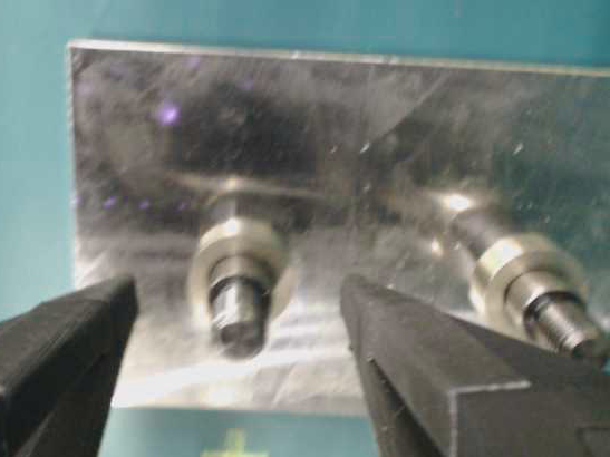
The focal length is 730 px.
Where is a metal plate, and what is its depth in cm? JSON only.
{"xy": [338, 139], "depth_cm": 18.0}
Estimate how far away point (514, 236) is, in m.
0.172
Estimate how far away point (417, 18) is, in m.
0.191
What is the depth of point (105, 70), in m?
0.174
